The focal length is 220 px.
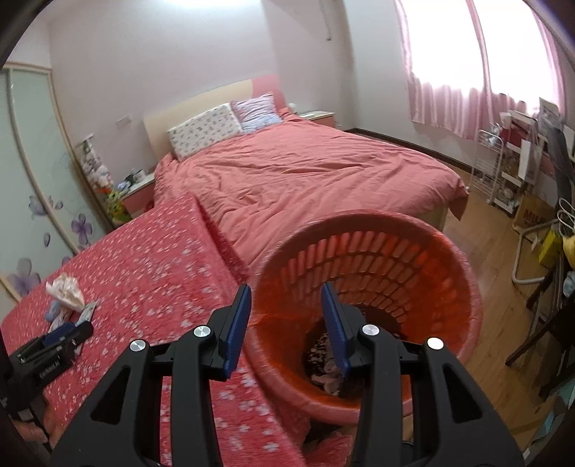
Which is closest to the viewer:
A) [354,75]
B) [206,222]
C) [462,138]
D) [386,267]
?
[386,267]

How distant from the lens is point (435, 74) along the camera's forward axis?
4.362 ft

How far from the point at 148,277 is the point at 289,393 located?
25.2 centimetres

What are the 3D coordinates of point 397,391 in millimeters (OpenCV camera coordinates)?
(31, 45, 46)

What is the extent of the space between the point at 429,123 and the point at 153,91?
2.775 meters

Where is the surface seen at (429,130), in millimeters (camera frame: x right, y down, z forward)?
(1510, -1110, 1819)

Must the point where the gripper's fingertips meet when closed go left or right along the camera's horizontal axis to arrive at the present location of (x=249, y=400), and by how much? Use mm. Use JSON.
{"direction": "left", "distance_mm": 32}

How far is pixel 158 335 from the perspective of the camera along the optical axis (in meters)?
0.198

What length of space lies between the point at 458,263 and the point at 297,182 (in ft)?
2.633

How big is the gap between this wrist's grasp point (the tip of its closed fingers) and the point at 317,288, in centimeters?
24.5

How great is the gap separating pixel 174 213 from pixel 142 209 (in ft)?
5.603

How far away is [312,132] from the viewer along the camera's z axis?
1.529 m

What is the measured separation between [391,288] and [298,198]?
21.68 inches

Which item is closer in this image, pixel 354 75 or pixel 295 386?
pixel 295 386

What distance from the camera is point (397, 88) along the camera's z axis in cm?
187.6

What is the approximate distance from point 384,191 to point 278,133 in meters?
1.209

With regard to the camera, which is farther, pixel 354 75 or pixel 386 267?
pixel 354 75

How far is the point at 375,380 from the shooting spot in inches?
2.03

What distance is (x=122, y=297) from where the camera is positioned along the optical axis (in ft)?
0.823

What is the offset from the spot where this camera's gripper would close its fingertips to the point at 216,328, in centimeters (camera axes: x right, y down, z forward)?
(-3.0, 0.2, -4.8)

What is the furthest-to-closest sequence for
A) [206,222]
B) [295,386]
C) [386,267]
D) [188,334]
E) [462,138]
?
[462,138] > [206,222] > [386,267] > [295,386] > [188,334]

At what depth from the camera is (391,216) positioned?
27.8 centimetres

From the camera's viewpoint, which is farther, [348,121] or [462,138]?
[348,121]

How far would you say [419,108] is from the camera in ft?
5.682

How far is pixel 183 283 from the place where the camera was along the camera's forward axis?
254mm

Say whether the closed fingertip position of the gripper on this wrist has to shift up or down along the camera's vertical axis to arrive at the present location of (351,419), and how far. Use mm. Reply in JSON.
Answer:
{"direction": "down", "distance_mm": 105}

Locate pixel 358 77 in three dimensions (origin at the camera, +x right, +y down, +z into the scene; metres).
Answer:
(0.919, -2.036, 2.244)
